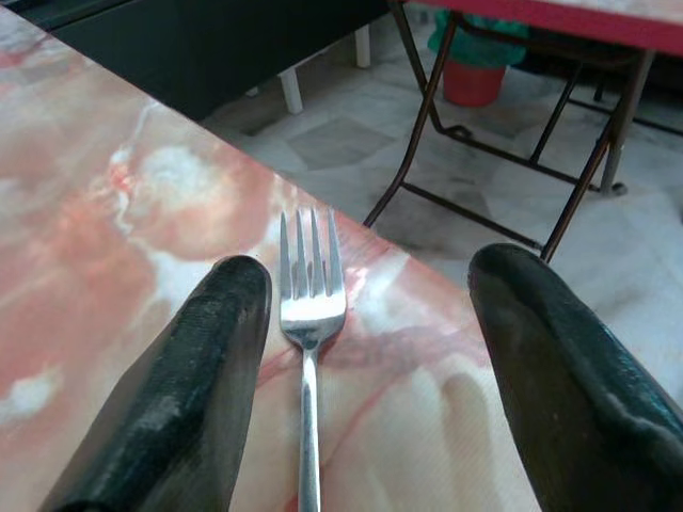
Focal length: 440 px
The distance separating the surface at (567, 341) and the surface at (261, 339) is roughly 0.06 m.
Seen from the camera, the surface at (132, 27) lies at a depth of 0.87 m.
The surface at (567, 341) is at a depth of 0.06 m.
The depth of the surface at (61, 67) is 0.32 m.
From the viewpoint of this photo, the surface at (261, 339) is 0.10 m away.
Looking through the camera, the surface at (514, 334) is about 0.08 m away.
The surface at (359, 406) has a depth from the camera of 0.13 m.
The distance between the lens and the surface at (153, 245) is 0.19 m.
